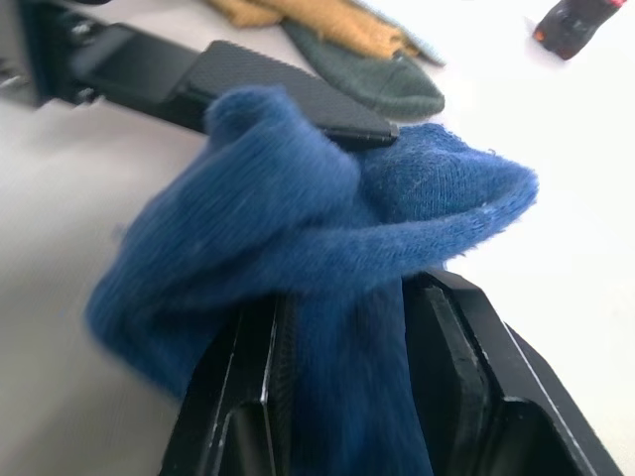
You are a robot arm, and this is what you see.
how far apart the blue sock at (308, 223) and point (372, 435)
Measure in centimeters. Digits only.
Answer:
4.9
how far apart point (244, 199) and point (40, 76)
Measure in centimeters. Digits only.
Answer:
6.5
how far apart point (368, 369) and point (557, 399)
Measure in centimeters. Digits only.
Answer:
3.9
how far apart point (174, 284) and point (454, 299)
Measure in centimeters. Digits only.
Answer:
5.0
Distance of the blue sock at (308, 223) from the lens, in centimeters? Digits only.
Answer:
7.1
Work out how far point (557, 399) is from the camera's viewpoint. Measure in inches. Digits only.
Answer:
2.2
